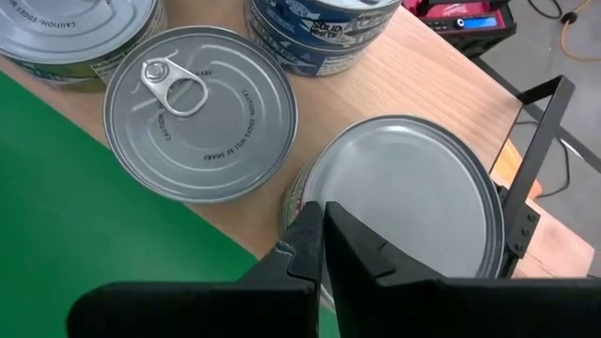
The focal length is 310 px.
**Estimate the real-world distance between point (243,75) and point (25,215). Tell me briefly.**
The distance is about 26.4 centimeters.

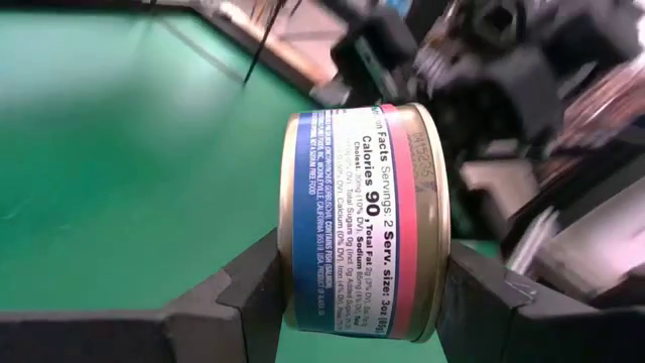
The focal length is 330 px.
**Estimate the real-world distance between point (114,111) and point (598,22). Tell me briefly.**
The distance is about 41.3 centimeters.

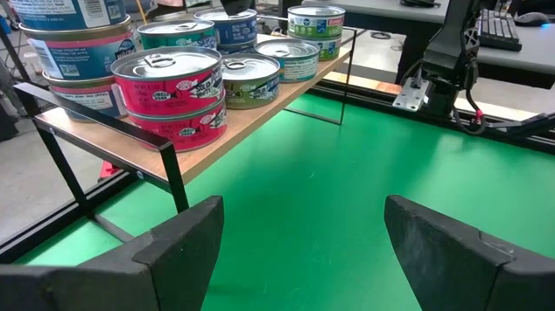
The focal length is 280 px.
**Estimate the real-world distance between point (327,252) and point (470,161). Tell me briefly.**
The distance is about 31.9 centimeters.

